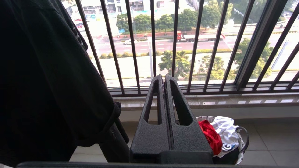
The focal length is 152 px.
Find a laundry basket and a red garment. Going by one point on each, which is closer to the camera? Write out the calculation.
Laundry basket: at (203, 117), depth ~ 97.1 cm
Red garment: at (210, 135), depth ~ 78.6 cm
Depths: 78.6 < 97.1
Closer to the camera: red garment
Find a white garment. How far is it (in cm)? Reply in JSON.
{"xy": [225, 126], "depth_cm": 88.9}
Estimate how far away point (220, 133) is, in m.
0.874
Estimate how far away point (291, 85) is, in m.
1.105
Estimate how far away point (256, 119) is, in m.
1.240
